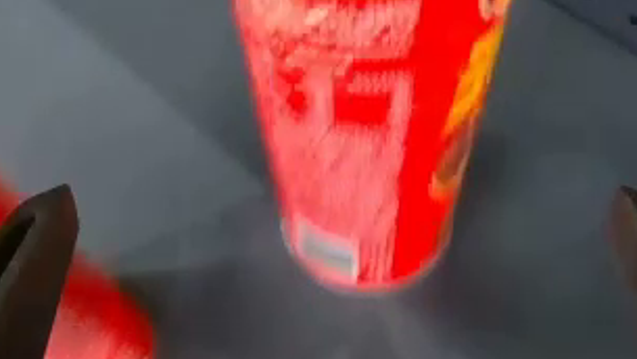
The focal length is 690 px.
1. depth from camera for the spot at <143, 174>
Use a full sentence.
The spot at <143, 174> sits 29.4 centimetres from the camera.
2. How far from the spot at <462, 272> is the spot at <168, 180>? Use a full sentence.
Going straight from the spot at <168, 180> to the spot at <462, 272> covers 12.7 centimetres.
3. does the spot at <299, 90> sit closer to the lens than the spot at <168, 180> does
(yes/no)
Yes.
